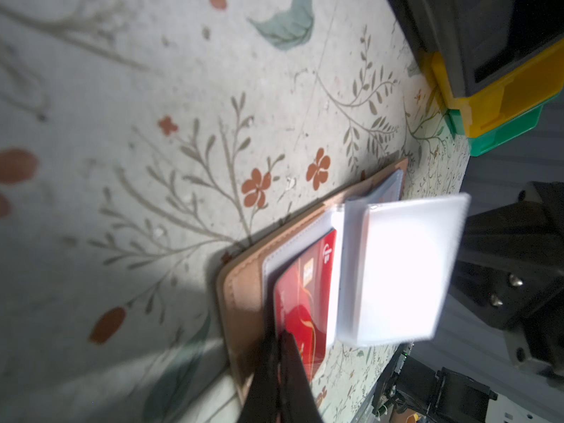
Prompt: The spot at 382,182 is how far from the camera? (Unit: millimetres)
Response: 143

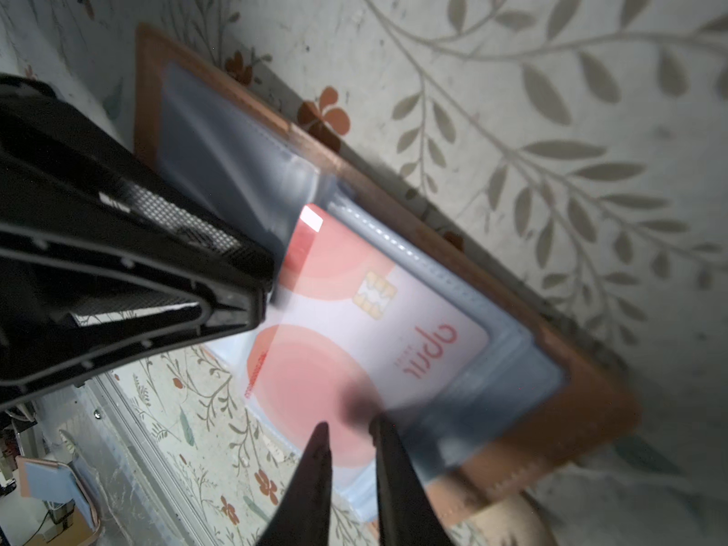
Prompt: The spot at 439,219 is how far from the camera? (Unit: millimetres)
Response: 75

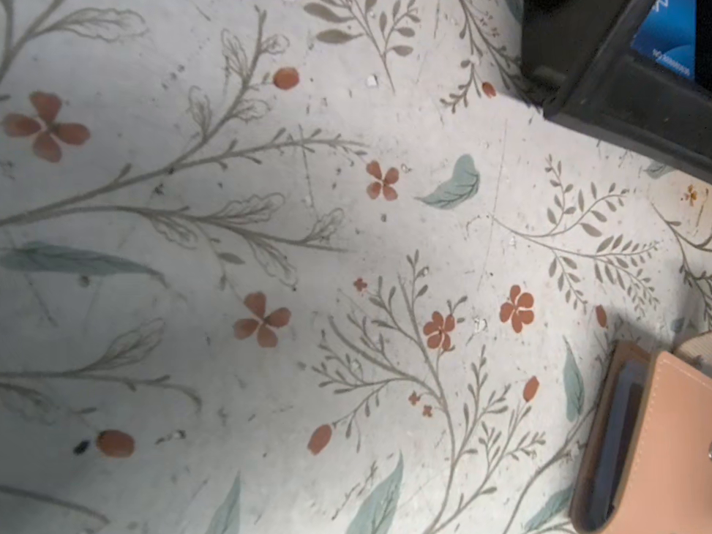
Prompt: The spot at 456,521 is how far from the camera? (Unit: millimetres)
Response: 158

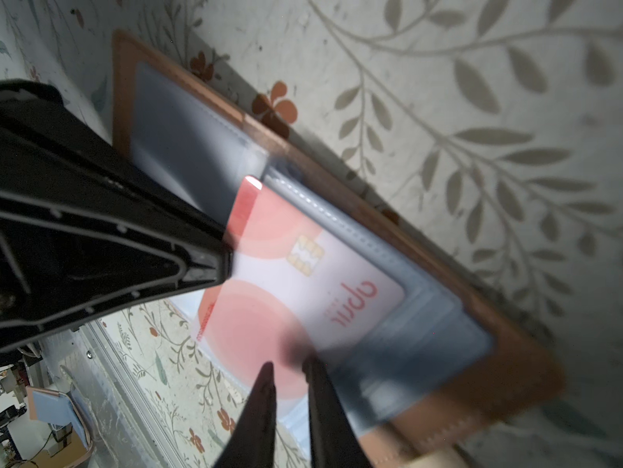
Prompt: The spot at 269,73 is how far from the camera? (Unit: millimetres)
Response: 78

